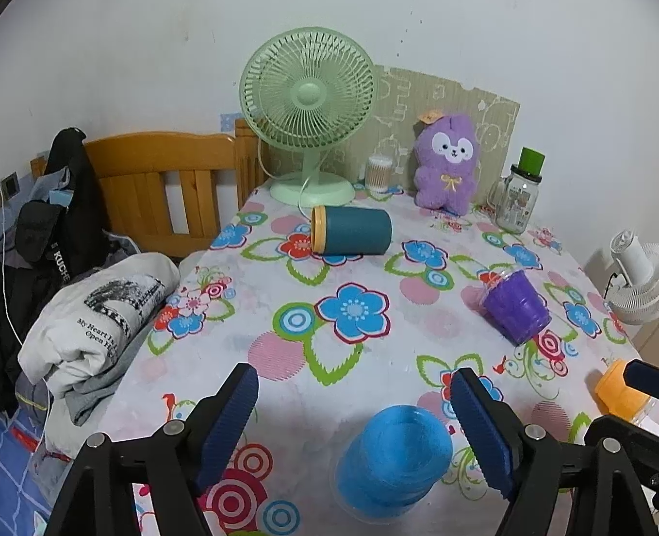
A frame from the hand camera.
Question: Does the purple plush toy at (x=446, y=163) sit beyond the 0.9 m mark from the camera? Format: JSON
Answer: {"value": false}

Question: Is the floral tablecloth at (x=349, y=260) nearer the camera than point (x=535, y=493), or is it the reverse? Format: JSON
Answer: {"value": "point (x=535, y=493)"}

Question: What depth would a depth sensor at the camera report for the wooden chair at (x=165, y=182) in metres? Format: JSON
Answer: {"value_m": 0.707}

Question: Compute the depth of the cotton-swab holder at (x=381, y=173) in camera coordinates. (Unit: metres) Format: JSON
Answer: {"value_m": 0.624}

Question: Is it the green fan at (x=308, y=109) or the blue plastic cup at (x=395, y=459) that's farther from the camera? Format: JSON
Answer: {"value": "green fan"}

